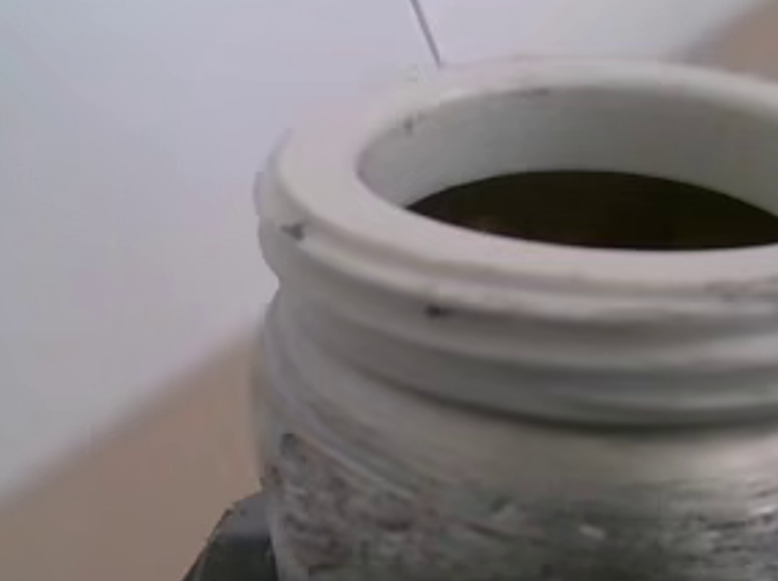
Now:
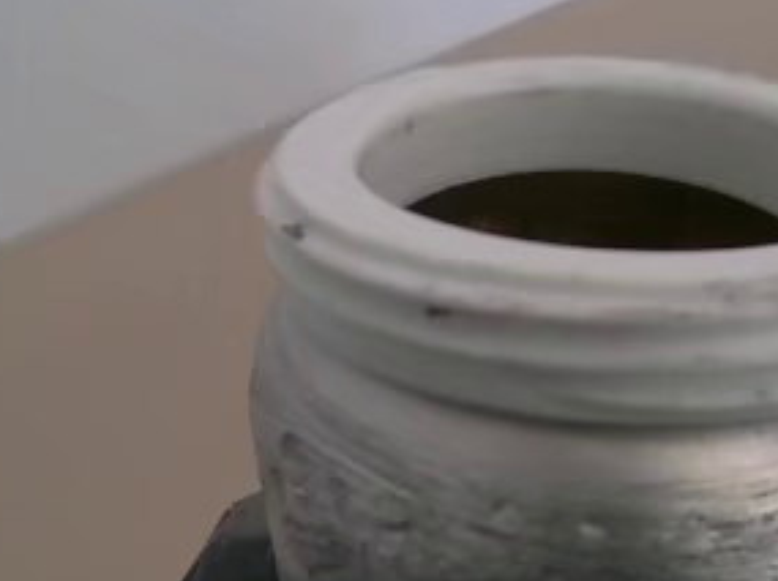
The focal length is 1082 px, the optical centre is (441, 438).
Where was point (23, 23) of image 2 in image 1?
out of view
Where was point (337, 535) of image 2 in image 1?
on the gripper
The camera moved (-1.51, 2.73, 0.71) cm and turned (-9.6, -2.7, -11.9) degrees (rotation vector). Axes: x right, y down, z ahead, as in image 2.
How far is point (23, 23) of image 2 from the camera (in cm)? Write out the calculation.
Same point in image 1: out of view, so can't triangulate
Depth by eye ≈ 52.5 cm
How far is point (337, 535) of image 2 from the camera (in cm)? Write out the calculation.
Same point in image 1: it moves with the camera, so can't triangulate
Depth by eye ≈ 6.0 cm
